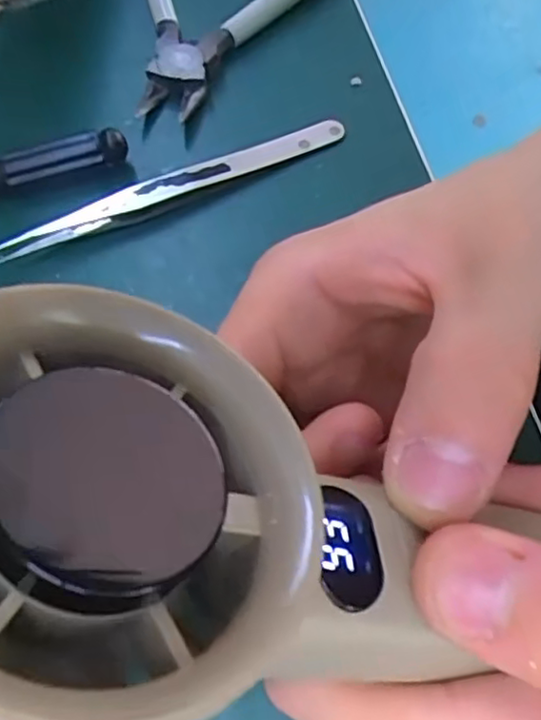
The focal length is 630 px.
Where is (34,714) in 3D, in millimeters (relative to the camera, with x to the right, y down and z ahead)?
(-23, 35, 61)

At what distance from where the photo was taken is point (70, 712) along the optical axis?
63 millimetres

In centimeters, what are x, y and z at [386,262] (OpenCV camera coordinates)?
(2.5, -2.1, 13.9)

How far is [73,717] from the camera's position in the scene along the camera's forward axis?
63mm

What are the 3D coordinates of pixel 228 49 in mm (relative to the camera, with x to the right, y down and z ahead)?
(-17, -122, 250)

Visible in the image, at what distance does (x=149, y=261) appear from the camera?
217 millimetres

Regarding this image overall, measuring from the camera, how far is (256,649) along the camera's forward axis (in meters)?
0.08

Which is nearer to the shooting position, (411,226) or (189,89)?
(411,226)

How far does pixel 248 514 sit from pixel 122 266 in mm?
146

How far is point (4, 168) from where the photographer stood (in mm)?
220

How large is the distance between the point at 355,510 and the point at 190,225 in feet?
0.47

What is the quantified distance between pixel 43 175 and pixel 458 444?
7.03 inches

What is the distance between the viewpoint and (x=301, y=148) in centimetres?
23.3

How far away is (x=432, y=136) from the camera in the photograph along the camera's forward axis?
152.2cm

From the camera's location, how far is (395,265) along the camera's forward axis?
138 mm

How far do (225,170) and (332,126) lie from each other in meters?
0.04

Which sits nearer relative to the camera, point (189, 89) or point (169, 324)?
point (169, 324)

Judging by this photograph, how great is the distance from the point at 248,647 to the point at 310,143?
196mm

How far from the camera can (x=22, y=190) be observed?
223 millimetres

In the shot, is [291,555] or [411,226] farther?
[411,226]

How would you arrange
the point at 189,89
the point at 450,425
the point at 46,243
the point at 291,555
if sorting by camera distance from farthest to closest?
the point at 189,89
the point at 46,243
the point at 450,425
the point at 291,555

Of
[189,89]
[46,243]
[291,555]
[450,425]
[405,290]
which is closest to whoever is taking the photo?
[291,555]

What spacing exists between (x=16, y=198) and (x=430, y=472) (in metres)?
0.18
